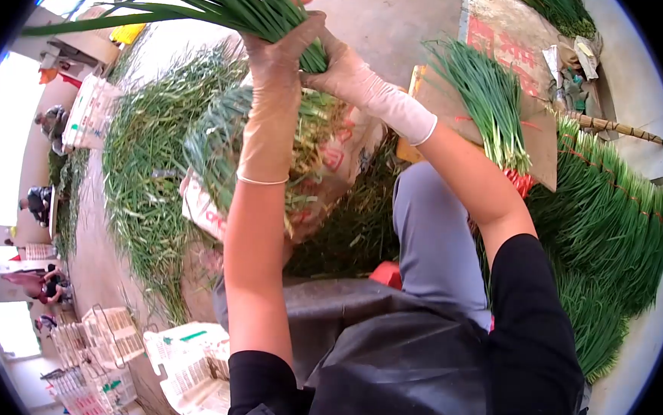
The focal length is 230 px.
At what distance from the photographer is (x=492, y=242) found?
25.3cm

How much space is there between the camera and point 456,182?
10.67 inches

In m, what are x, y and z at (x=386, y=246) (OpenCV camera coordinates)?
(0.179, 0.125, 0.732)

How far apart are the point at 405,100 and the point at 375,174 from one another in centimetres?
61.2

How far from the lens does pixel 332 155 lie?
0.559 m

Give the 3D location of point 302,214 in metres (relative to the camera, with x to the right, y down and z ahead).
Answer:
(-0.075, 0.018, 0.613)

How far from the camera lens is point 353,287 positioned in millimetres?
521

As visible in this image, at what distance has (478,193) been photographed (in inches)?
9.89

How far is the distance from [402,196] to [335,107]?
0.278 metres

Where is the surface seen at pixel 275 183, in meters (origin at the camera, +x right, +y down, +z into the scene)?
(-0.066, -0.029, 0.267)

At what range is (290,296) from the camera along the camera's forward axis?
49.3 centimetres

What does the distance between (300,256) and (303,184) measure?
0.277 metres

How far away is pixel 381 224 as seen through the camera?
28.80 inches

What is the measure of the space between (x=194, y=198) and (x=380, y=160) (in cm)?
67.0

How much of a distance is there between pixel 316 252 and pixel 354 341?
1.343ft

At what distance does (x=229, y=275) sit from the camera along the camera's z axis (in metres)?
0.268

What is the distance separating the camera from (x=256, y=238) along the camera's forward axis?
0.269 metres
